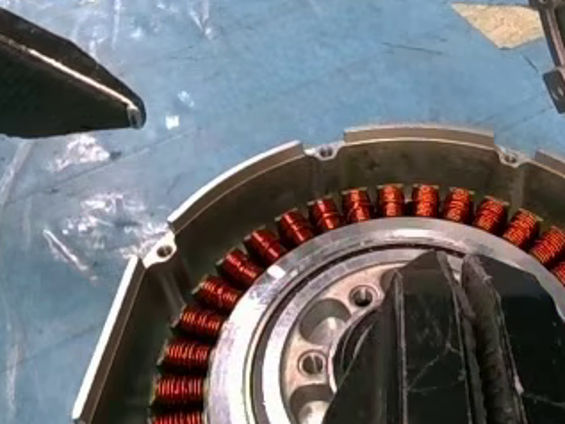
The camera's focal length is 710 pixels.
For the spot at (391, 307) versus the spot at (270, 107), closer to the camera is the spot at (391, 307).
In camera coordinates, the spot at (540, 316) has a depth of 0.08 m.
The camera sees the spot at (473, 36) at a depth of 0.20 m.
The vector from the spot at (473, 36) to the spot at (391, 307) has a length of 0.13 m.
